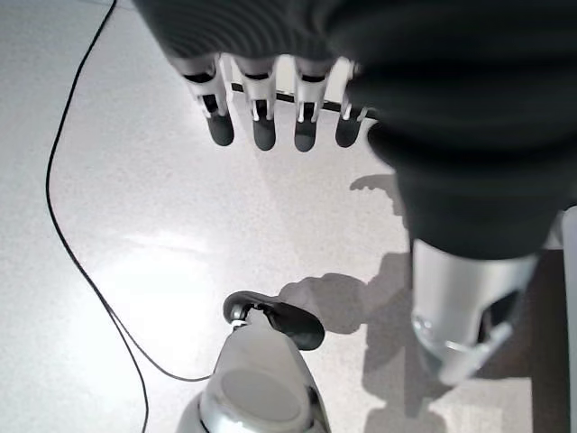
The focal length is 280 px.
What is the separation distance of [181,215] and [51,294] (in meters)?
0.27

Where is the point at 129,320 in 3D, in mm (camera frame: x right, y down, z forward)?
(-284, 148, 508)

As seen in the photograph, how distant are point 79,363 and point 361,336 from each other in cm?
51.4

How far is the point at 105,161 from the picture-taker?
1.866 ft

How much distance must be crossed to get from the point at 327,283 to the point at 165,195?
374 millimetres

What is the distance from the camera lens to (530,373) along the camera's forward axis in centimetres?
53.6

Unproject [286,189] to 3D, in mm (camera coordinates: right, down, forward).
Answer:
(4, -107, 585)

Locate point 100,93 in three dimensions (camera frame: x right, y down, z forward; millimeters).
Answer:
(-398, -318, 601)

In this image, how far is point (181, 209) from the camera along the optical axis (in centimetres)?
55.7

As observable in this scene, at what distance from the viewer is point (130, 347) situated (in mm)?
500

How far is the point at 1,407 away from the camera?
18.35 inches

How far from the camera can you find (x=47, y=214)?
21.28 inches

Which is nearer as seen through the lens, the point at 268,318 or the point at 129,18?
the point at 268,318

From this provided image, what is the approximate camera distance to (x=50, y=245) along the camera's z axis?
52.7 centimetres

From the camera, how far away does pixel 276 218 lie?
569 millimetres

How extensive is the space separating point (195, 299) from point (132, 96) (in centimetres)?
46.3

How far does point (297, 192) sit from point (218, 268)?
0.23 metres

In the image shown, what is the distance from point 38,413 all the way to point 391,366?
2.052ft

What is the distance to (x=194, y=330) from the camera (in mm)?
512
